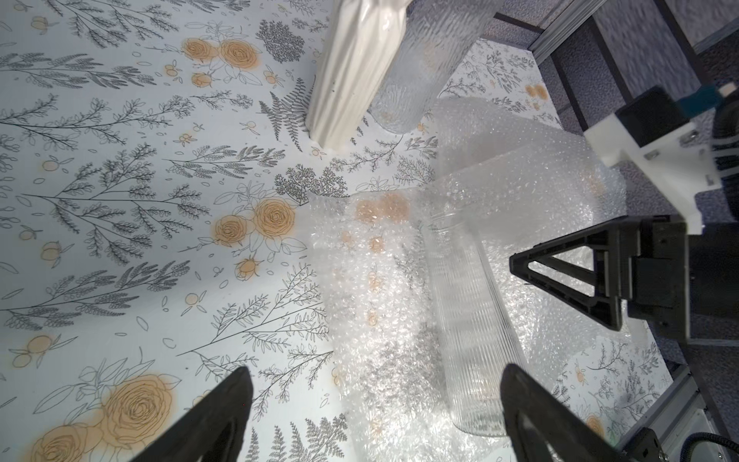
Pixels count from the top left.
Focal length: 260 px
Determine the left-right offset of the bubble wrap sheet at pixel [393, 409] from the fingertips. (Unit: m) 0.021 meters right, approximately.
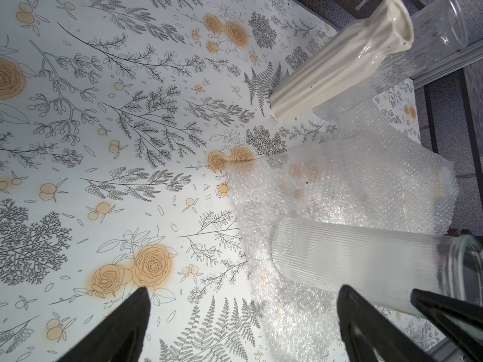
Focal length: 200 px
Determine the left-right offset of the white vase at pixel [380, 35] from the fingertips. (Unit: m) 0.139 meters right, approximately.
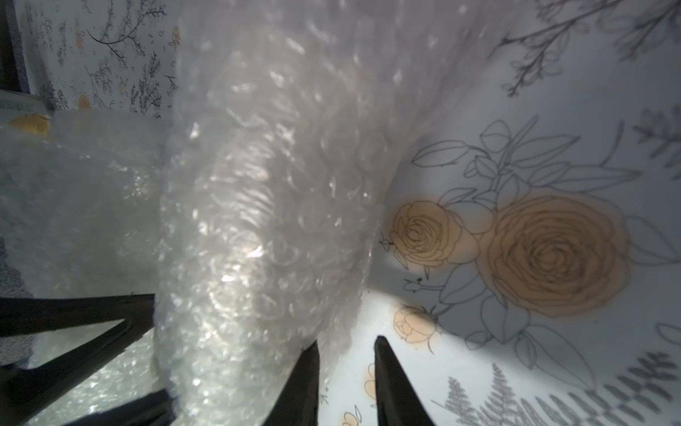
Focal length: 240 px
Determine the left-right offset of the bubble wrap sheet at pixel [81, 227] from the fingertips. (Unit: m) 0.120 meters left, approximately.
